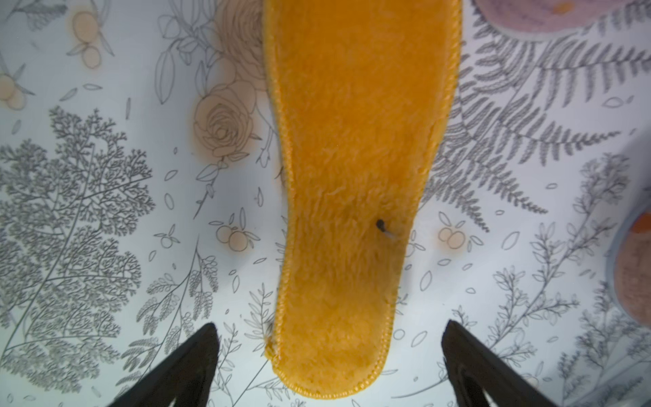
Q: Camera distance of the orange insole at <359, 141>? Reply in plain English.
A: That's 9.9 cm.
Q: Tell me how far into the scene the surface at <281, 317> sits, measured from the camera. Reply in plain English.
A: Approximately 11.8 cm.
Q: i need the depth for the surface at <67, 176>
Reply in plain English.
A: About 10.9 cm from the camera.
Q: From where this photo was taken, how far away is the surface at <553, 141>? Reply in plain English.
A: Looks like 10.3 cm.
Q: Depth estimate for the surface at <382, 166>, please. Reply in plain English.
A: Maybe 10.1 cm.
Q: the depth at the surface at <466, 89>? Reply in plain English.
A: It's 9.9 cm away.
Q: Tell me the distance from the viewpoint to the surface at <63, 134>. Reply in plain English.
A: Maybe 10.5 cm.
